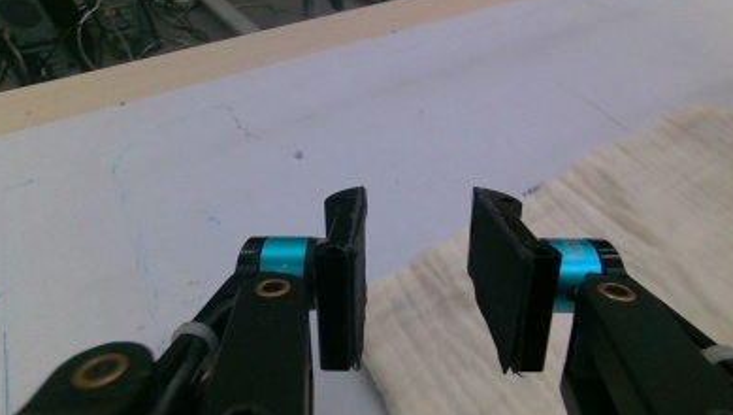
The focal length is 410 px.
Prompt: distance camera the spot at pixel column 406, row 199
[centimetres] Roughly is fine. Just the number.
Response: 22

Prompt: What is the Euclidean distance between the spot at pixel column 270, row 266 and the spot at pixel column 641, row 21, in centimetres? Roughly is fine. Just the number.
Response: 41

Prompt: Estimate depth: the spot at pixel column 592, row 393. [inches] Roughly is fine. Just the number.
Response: 3

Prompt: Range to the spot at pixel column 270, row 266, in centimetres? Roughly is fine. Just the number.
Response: 8

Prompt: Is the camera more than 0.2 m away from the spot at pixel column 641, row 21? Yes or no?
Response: Yes

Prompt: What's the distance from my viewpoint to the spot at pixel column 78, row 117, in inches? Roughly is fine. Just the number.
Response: 10

